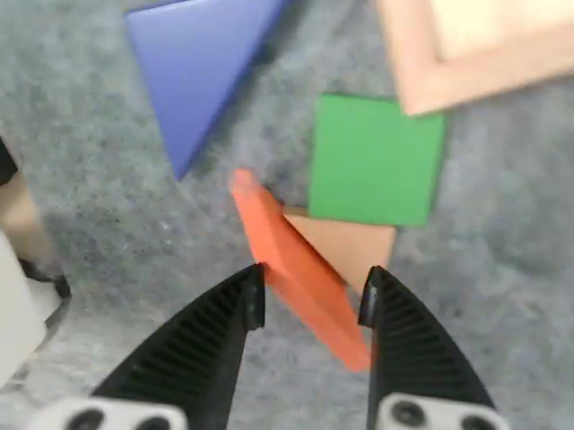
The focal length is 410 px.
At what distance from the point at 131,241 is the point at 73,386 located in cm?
8.8

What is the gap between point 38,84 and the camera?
123mm

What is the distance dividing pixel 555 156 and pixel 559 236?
1.16 inches

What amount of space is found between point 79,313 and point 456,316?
14.8 centimetres

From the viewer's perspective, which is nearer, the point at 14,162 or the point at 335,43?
the point at 335,43

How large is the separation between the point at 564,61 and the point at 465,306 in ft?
0.294

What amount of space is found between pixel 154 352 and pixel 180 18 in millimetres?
83

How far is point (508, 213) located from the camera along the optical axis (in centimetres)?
13.5

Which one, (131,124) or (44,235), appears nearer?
(131,124)

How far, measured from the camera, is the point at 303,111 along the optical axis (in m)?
0.123

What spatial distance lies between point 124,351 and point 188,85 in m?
0.118

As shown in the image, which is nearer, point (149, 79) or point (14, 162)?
point (149, 79)

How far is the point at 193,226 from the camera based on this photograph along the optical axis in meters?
0.143

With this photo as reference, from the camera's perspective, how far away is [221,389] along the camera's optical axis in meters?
0.090

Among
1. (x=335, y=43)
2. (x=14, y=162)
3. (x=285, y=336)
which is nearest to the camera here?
(x=335, y=43)

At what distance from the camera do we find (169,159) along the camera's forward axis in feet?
0.410

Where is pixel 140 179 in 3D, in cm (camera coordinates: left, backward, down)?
(4.7, -13.6, -1.0)

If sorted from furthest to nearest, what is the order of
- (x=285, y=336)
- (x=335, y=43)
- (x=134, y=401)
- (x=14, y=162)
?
(x=285, y=336) > (x=14, y=162) > (x=335, y=43) > (x=134, y=401)

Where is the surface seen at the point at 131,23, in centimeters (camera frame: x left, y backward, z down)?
(4.0, -10.8, -4.9)

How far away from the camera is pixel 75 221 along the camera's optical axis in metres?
0.144

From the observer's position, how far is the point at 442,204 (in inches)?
5.31

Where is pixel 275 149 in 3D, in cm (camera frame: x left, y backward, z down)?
(0.2, -12.9, -1.9)

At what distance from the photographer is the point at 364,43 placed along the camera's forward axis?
0.113 m
